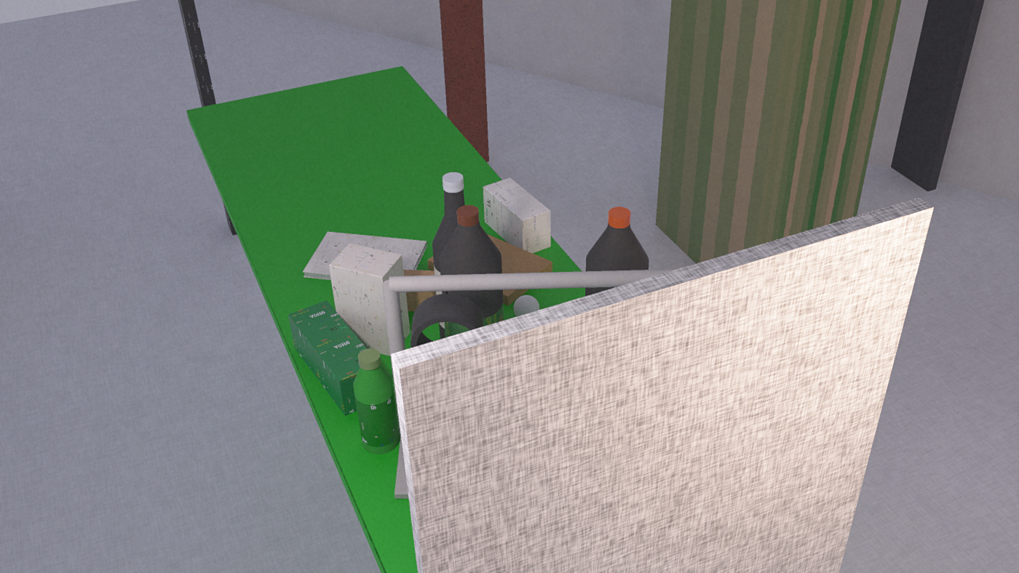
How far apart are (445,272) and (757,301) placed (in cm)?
57.3

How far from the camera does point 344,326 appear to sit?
160.2 centimetres

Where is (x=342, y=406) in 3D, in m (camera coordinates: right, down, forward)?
(-0.248, 0.179, 1.536)

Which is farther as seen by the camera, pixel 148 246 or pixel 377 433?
pixel 148 246

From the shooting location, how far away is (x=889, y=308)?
3.474ft

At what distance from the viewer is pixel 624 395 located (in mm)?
960

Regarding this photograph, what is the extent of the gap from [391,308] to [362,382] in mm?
157

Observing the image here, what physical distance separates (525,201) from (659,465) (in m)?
0.897

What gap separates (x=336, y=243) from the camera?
1892 millimetres

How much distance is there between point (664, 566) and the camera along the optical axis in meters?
1.148

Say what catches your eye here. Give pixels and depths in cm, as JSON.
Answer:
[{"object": "bottle", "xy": [375, 404], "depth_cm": 142.0}, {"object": "box", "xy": [365, 293], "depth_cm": 158.9}]

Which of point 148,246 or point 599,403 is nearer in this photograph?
point 599,403

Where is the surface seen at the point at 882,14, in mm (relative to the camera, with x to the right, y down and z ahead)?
(995, -727, 2756)

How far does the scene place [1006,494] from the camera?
258.1cm

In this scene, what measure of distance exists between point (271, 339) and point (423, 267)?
143.4cm

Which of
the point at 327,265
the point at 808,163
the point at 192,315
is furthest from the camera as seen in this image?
the point at 192,315

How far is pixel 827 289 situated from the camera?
1000 mm

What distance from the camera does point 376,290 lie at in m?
1.576
